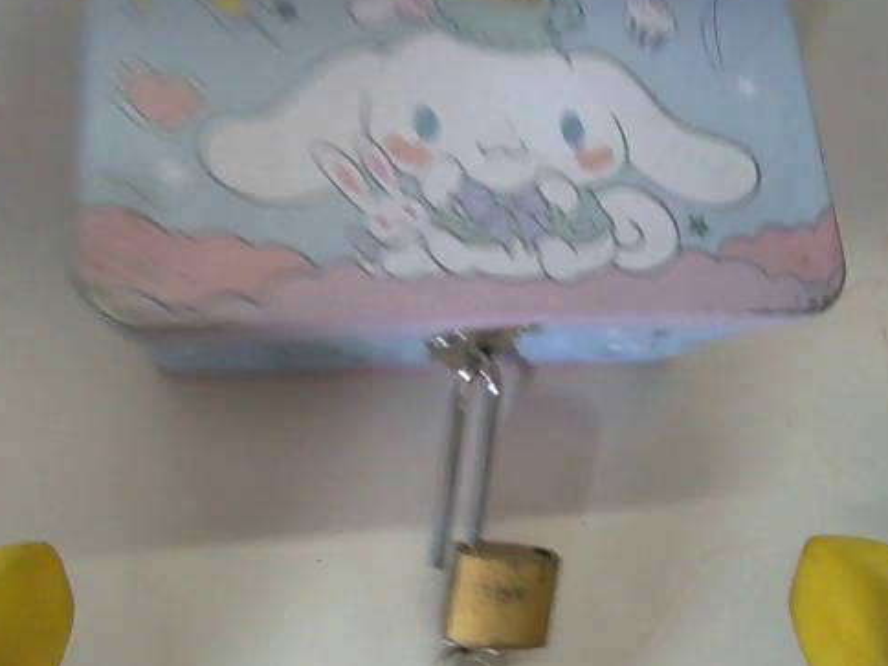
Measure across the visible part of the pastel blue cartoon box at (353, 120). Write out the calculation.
Physical span ≈ 17.3 cm
Edge pixels: (81, 120), (813, 120)
Span in pixels = 813 − 81 = 732 px
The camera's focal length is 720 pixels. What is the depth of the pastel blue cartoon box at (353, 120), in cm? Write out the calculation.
Distance from the camera = focal length × physical span ÷ span in pixels = 720 × 17.3 ÷ 732 = 17.0 cm
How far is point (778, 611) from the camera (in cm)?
22.4
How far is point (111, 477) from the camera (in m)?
0.197
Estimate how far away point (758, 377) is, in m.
0.244
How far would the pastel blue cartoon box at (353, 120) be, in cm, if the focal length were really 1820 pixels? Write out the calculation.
Distance from the camera = focal length × physical span ÷ span in pixels = 1820 × 17.3 ÷ 732 = 43.0 cm
